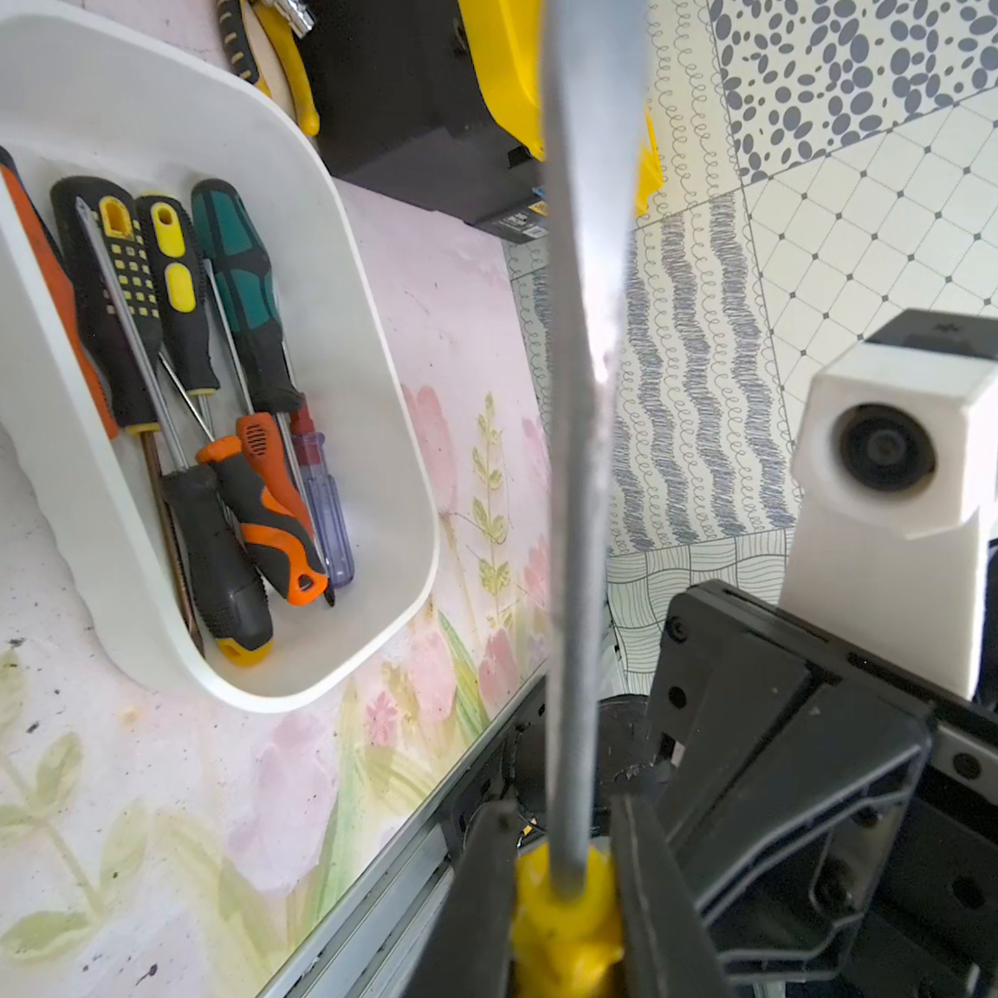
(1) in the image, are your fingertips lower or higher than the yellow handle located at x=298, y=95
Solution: In the image, the fingertips appear lower than the yellow handle located at x=298, y=95.
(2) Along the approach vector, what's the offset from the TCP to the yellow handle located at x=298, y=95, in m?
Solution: 0.382 m.
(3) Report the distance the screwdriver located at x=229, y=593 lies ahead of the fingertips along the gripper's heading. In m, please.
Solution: 0.152 m.
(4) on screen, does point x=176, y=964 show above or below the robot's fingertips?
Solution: In the shot, point x=176, y=964 is below the robot's fingertips.
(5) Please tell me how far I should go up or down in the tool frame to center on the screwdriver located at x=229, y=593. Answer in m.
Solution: Go 0.061 m down.
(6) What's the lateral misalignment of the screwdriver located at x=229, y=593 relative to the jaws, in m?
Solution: It comes to 0.147 m left.
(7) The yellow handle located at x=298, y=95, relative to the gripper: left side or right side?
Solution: My answer: left.
